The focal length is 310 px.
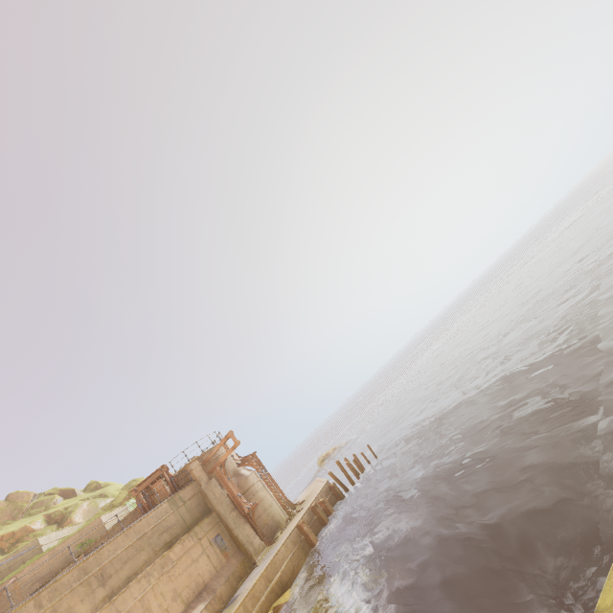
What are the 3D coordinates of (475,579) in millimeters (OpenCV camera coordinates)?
(4550, 7361, 8250)

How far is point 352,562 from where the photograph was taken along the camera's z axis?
1466 cm

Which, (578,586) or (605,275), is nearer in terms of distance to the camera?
(578,586)

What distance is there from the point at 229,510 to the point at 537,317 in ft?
89.2

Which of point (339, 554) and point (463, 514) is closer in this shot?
point (463, 514)

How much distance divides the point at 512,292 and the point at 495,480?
153ft

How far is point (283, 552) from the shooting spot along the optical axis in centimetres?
1641

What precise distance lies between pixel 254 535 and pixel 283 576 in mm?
3414

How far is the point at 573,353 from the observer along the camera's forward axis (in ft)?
48.6

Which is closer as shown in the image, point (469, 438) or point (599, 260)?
point (469, 438)

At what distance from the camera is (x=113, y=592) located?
13578mm

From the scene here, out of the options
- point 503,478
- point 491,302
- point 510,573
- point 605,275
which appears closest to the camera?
point 510,573

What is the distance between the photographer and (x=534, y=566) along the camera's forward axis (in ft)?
23.8

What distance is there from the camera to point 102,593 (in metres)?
13.4

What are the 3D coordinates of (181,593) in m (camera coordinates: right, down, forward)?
(-6.04, 13.87, 14.82)

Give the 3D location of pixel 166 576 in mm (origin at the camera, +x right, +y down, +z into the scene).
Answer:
(-6839, 13140, 14938)

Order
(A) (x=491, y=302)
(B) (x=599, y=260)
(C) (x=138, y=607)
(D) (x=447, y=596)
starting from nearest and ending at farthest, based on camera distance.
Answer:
(D) (x=447, y=596), (C) (x=138, y=607), (B) (x=599, y=260), (A) (x=491, y=302)

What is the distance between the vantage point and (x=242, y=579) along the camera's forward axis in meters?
16.3

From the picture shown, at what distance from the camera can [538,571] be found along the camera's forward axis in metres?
7.07

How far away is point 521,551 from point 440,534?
153 inches

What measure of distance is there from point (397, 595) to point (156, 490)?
15.3 metres

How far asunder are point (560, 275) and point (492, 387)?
2060 cm

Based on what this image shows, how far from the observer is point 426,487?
15.2m
